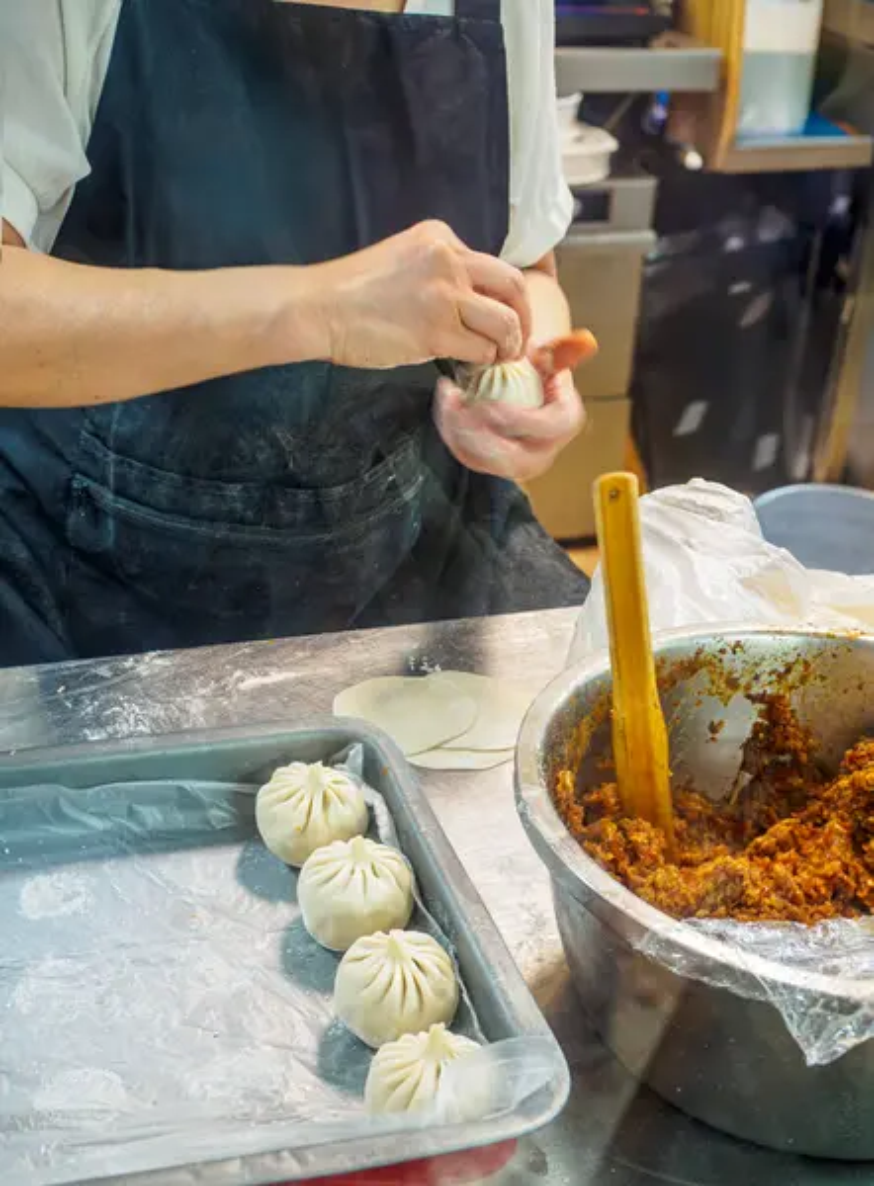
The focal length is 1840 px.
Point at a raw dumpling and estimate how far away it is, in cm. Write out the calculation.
Position in the image: (394, 987)
Edge pixels: (335, 1003), (453, 969)
Apparent span = √((453 − 335)² + (1003 − 969)²) = 123 px
Actual span ≈ 5.8 cm
Distance = focal length × actual span ÷ apparent span = 1840 × 5.8 ÷ 123 = 86.8 cm
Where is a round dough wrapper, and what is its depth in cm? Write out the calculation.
Position in the image: (410, 710)
Edge pixels: (335, 700), (475, 718)
Apparent span = √((475 − 335)² + (718 − 700)²) = 141 px
Actual span ≈ 8.5 cm
Distance = focal length × actual span ÷ apparent span = 1840 × 8.5 ÷ 141 = 110.9 cm
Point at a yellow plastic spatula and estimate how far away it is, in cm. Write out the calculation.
Position in the image: (631, 657)
Edge pixels: (611, 475), (671, 847)
Apparent span = √((671 − 611)² + (847 − 475)²) = 377 px
Actual span ≈ 18.5 cm
Distance = focal length × actual span ÷ apparent span = 1840 × 18.5 ÷ 377 = 90.3 cm
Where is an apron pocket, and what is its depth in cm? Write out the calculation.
Position in the image: (226, 566)
Edge pixels: (68, 582), (412, 546)
Apparent span = √((412 − 68)² + (582 − 546)²) = 346 px
Actual span ≈ 23.9 cm
Distance = focal length × actual span ÷ apparent span = 1840 × 23.9 ÷ 346 = 127.1 cm
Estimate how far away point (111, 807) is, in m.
0.96
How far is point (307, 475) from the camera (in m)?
1.24
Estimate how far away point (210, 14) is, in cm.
106.8
